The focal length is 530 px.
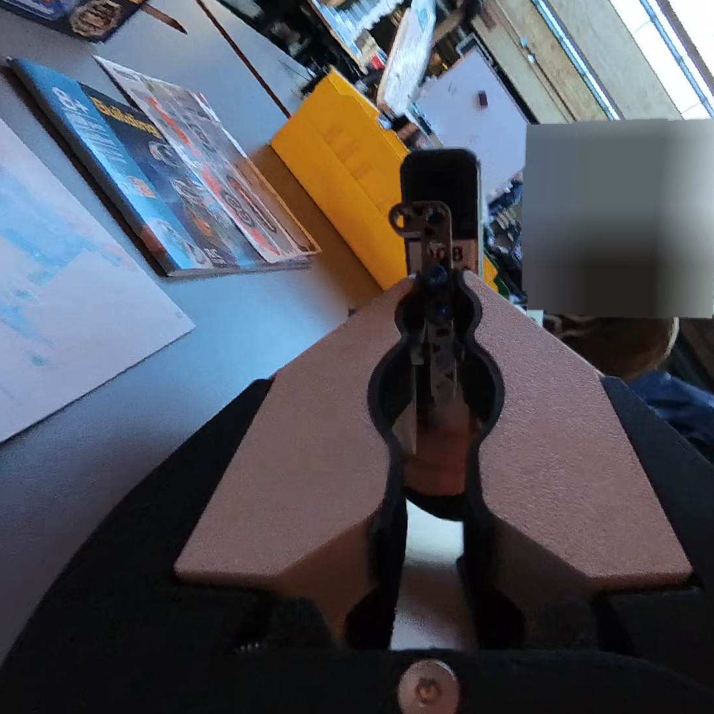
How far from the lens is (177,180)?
336 millimetres

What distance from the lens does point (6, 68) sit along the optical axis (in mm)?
271

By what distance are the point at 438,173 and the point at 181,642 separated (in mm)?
258

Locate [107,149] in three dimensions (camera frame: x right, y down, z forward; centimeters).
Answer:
(-12.2, -10.6, 28.7)

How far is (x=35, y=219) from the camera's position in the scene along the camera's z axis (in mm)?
222

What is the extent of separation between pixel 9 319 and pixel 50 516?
65mm

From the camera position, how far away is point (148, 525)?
78 millimetres

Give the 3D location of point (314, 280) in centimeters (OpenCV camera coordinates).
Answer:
(-2.8, -6.2, 42.8)

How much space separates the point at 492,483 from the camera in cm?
7.4

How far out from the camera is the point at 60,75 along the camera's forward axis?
0.958 feet

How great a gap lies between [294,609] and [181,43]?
1.963 feet

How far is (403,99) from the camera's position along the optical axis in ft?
4.652

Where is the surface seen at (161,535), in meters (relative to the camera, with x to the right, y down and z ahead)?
(-0.024, 0.023, 0.076)

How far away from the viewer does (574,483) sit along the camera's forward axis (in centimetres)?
7.2

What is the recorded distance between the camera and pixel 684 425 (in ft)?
3.807
